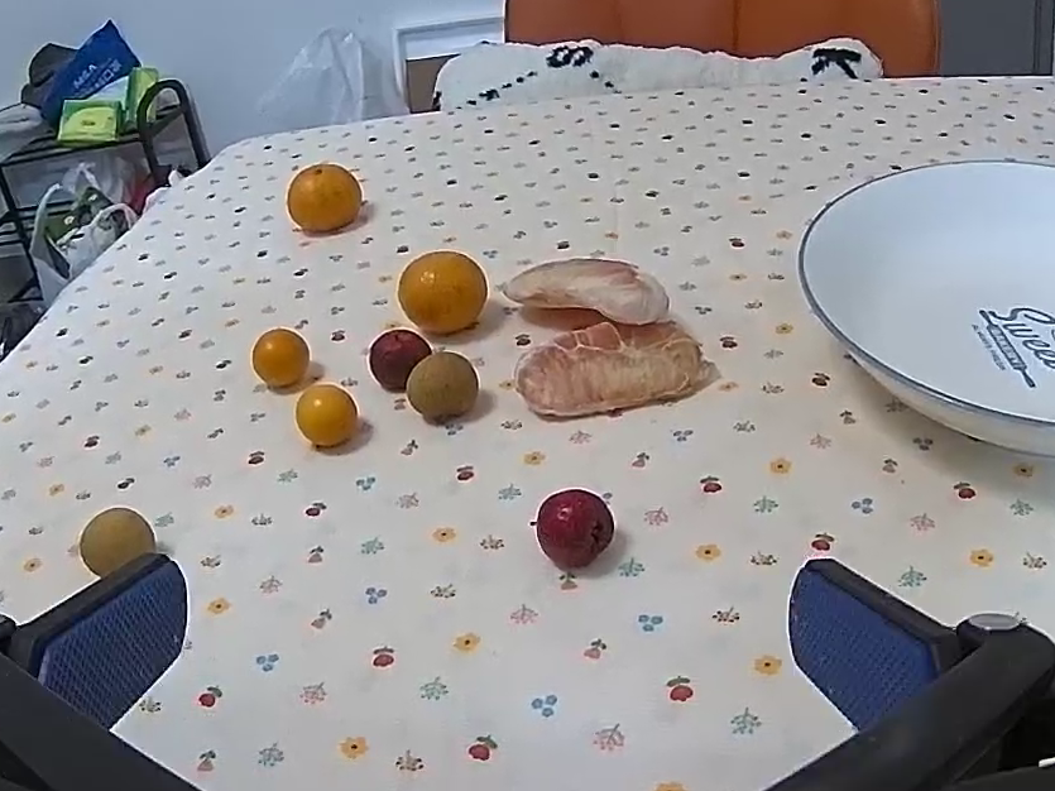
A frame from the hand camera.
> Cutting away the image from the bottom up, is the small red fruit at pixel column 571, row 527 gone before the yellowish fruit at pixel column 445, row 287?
yes
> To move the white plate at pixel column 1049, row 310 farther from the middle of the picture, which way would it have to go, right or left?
right
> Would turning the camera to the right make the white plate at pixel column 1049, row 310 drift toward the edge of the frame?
no
